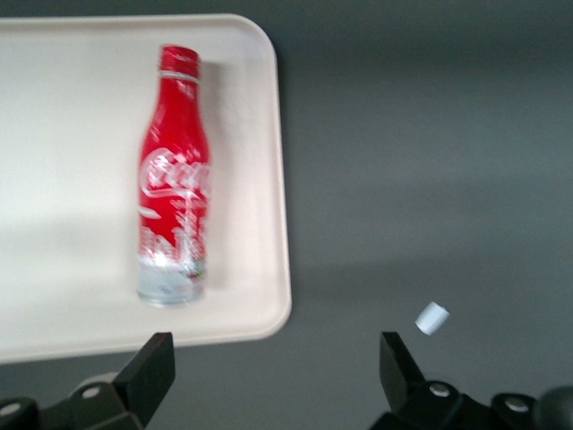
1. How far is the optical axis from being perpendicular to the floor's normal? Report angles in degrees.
81°
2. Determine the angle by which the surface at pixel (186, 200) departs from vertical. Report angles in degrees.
64°
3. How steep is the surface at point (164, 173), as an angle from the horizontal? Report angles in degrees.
2°
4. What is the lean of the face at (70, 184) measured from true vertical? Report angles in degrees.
90°
